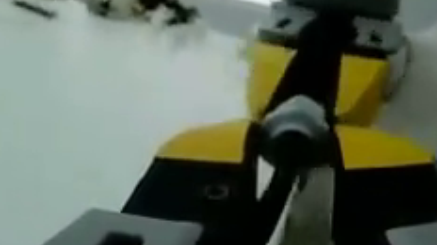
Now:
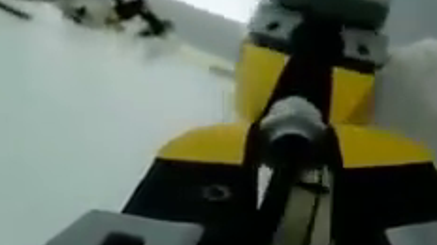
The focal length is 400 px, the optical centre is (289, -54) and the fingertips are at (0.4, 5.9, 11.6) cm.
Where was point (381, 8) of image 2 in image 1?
out of view
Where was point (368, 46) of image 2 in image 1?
[380, 34]
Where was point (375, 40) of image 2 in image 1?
[389, 27]
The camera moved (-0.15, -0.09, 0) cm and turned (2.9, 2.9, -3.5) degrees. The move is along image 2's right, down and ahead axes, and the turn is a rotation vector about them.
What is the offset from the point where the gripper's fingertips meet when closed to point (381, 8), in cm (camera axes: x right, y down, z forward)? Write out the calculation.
Same point in image 1: out of view, so can't triangulate
Estimated depth ≈ 25.2 cm
Right of the camera = (x − centre x) × depth ÷ focal length = (381 − 289) × 25.2 ÷ 400 = 5.8 cm
Down from the camera = (y − centre y) × depth ÷ focal length = (8 − (-54)) × 25.2 ÷ 400 = 3.9 cm
From the fingertips = (right, down, depth) − fingertips = (5.8, 3.9, 25.2) − (0.4, 5.9, 11.6) = (5.4, -2.0, 13.6) cm
Between the fingers? no
